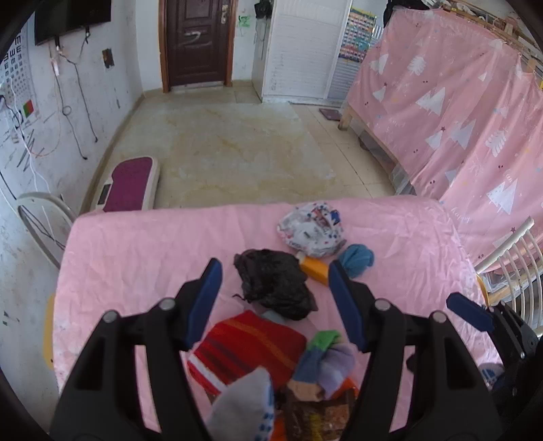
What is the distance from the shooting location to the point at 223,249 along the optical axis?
19.6 centimetres

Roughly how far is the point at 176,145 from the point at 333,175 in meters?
1.216

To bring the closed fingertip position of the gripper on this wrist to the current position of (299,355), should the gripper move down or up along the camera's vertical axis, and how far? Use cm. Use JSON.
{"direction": "down", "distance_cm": 6.3}

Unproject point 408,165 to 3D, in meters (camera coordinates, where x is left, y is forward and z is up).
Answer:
(-0.908, 1.178, 0.330)

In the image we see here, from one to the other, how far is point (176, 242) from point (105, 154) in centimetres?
168.2

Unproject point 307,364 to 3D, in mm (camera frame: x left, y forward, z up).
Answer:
(-21, 107, -96)

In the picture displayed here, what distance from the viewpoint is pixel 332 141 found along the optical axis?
1.728 meters

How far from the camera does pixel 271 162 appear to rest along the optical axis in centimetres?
144.3

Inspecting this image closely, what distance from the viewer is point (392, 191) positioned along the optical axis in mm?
1424

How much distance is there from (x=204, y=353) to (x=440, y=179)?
1.385m

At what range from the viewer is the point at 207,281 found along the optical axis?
93 mm

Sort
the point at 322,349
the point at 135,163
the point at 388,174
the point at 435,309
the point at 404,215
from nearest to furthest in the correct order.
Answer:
the point at 322,349, the point at 435,309, the point at 404,215, the point at 135,163, the point at 388,174

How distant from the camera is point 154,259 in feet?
0.581

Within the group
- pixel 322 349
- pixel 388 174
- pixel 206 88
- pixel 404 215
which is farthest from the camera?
pixel 206 88

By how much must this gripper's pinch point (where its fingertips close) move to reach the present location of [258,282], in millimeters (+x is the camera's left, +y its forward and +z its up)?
(11, 14, -14)

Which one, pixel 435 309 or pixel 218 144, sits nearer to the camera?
pixel 435 309

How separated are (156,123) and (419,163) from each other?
2.193 meters

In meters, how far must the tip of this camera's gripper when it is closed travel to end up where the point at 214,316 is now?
0.078

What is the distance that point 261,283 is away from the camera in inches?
5.71

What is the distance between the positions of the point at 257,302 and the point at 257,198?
42.63 inches

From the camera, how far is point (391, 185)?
57.35 inches

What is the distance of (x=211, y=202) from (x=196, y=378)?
112.4cm

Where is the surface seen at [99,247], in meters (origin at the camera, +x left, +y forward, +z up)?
(0.194, 0.169, -0.037)

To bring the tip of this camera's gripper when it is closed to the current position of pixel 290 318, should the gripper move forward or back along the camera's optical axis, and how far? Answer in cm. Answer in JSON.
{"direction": "forward", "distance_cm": 2.5}

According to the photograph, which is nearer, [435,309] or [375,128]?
[435,309]

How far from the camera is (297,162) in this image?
1.481 metres
